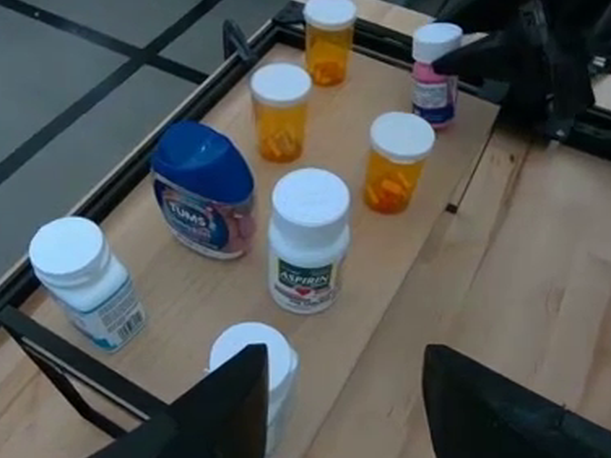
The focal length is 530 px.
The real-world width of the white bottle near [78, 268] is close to 3.8 centimetres.
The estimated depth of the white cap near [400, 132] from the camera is 36.5 centimetres.
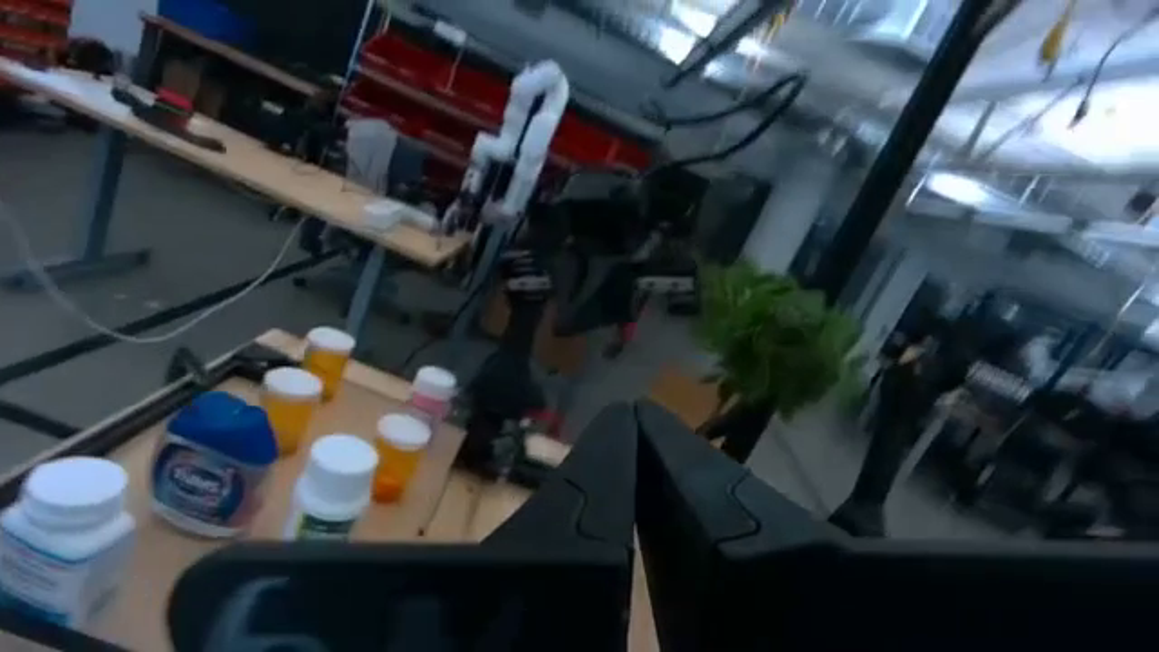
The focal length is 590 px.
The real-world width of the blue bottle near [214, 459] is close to 6.7 centimetres.
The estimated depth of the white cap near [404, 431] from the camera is 49.3 centimetres.
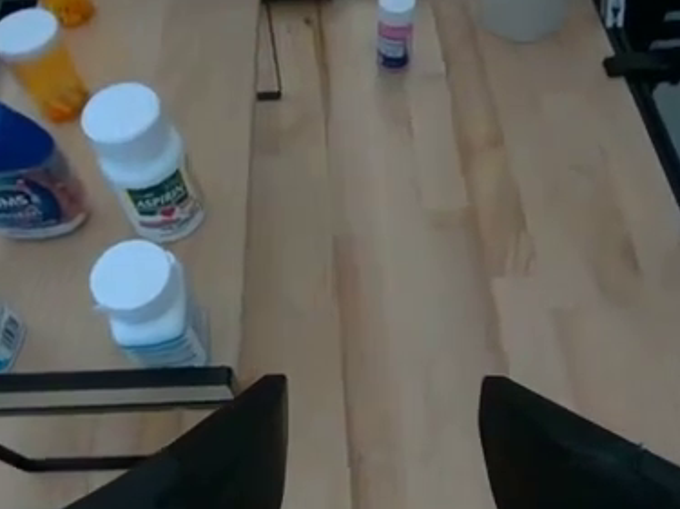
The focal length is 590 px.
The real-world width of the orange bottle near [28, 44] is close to 3.7 centimetres.
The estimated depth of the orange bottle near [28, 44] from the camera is 38.5 centimetres.
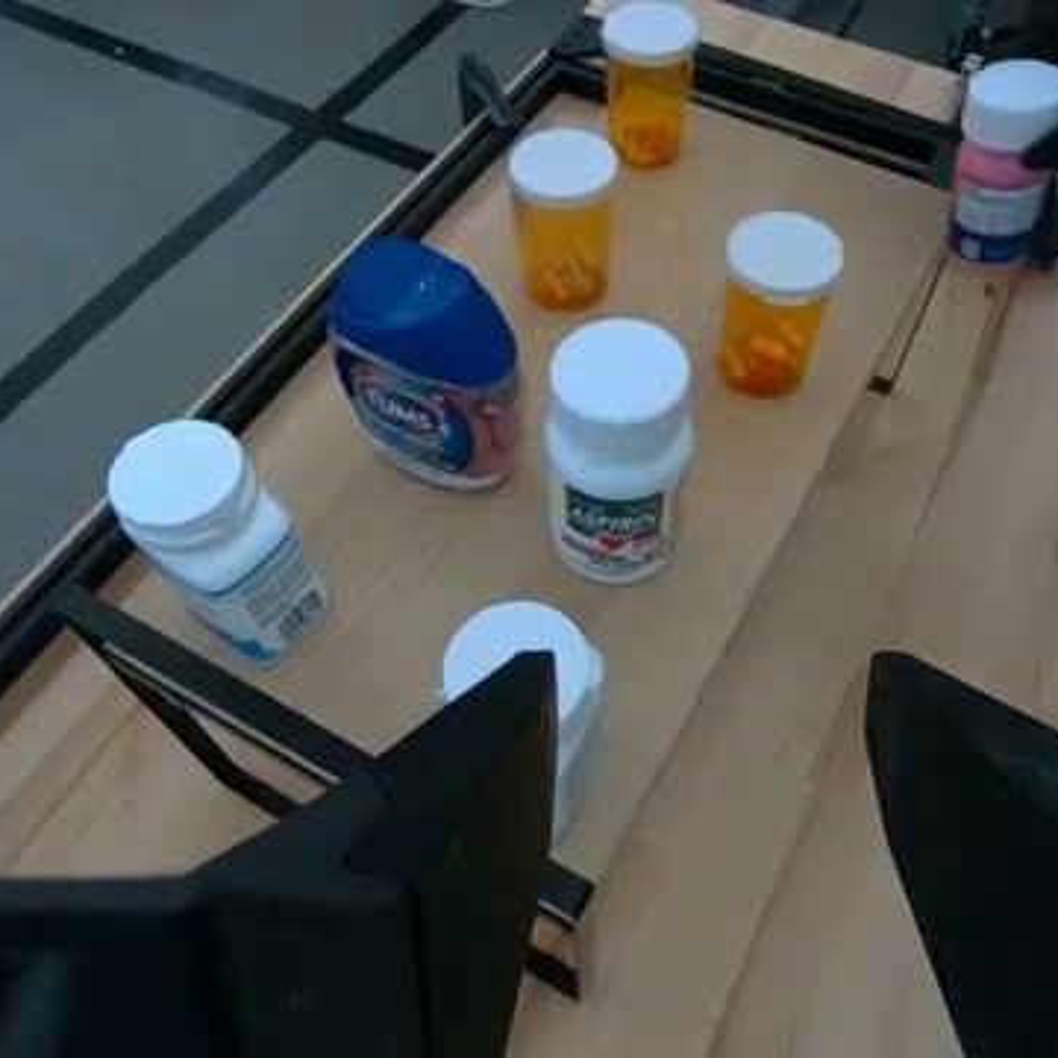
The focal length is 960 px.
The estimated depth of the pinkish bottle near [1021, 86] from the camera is 36.3 centimetres.
